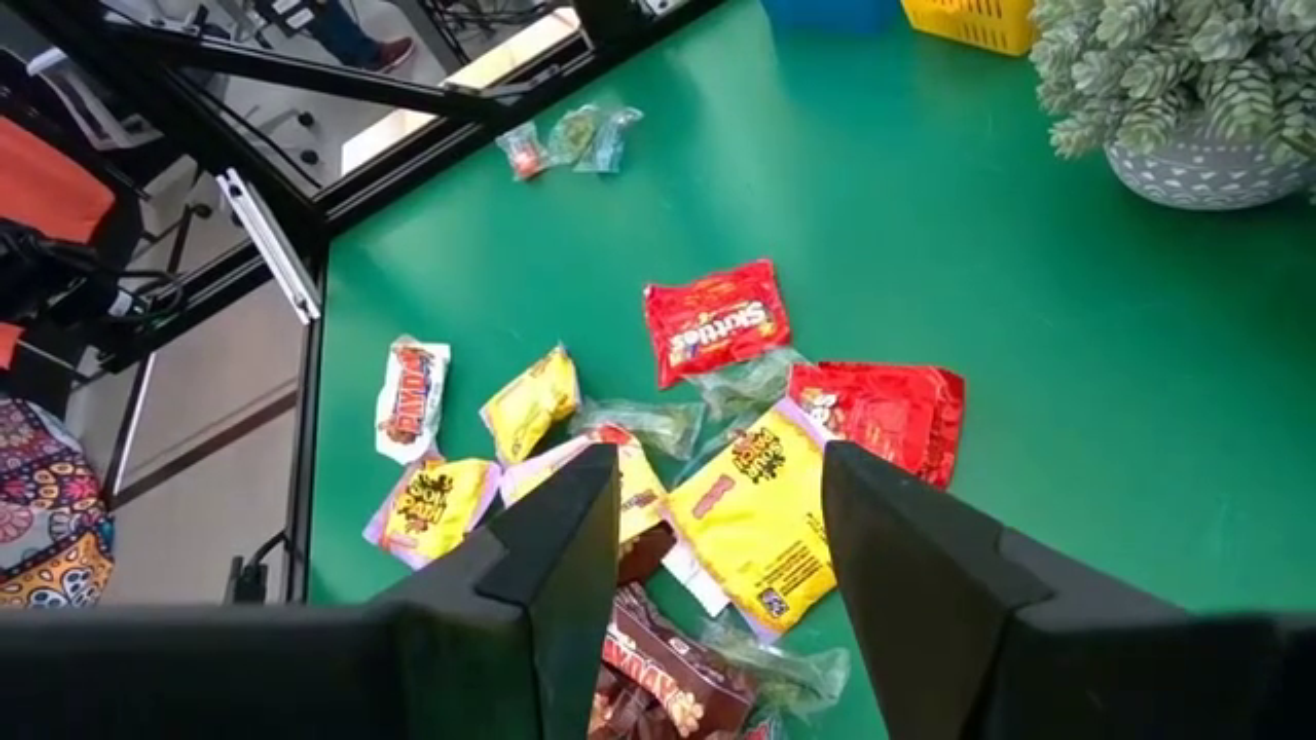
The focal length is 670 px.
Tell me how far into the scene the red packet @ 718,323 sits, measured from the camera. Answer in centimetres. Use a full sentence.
Looking through the camera, the red packet @ 718,323 is about 39.3 cm away.
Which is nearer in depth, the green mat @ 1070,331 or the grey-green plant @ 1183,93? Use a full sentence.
Between the green mat @ 1070,331 and the grey-green plant @ 1183,93, the one that comes first in depth is the grey-green plant.
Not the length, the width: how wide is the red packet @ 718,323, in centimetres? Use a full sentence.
Edge to edge, the red packet @ 718,323 spans 8.1 cm.
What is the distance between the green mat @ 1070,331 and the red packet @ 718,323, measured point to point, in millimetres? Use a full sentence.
The segment joining the green mat @ 1070,331 and the red packet @ 718,323 has a length of 178 mm.
